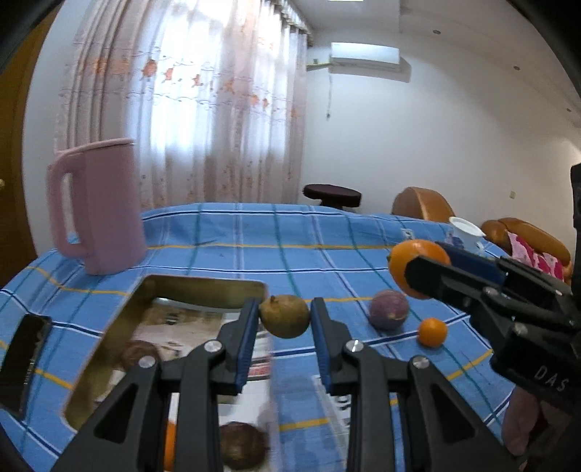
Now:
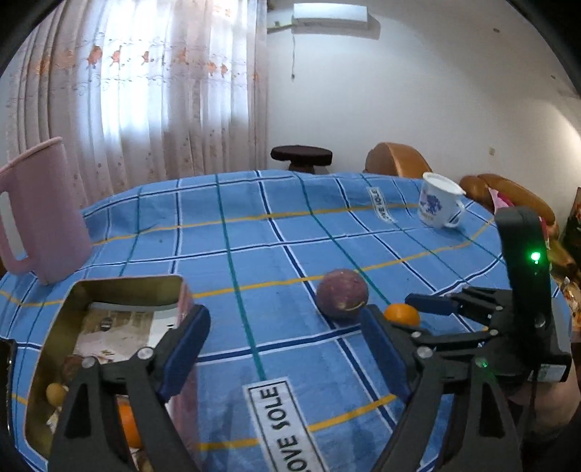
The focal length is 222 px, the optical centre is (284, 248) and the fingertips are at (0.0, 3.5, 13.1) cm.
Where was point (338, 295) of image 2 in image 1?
[388, 308]
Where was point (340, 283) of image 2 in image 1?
[389, 299]
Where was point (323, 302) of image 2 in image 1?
[375, 314]
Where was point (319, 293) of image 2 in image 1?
[371, 307]
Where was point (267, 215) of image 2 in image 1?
[318, 245]
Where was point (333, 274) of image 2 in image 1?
[383, 293]
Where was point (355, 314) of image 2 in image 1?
[399, 326]
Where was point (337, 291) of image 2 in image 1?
[387, 304]
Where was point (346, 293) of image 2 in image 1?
[394, 306]
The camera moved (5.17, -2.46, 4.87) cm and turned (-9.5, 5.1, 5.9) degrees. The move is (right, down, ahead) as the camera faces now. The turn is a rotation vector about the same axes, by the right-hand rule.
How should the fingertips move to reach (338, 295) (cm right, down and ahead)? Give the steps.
Same point in image 1: (388, 308)
Lens distortion: too large to triangulate
Estimated depth ~ 19.1 cm
Right of the camera ~ 4.9 cm
Down from the camera ~ 4.2 cm
From the fingertips = (right, down, depth) - fingertips = (4.9, 4.2, 19.1) - (0.0, 3.5, 13.1) = (4.9, 0.7, 6.0) cm
Between the fingers? no
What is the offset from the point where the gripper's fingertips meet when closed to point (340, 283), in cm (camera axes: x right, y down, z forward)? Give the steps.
Same point in image 1: (389, 299)
Lens distortion: too large to triangulate
Estimated depth ~ 19.5 cm
Right of the camera ~ 5.1 cm
Down from the camera ~ 3.2 cm
From the fingertips = (right, down, depth) - fingertips = (5.1, 3.2, 19.5) - (0.0, 3.5, 13.1) = (5.1, -0.3, 6.4) cm
Between the fingers? no
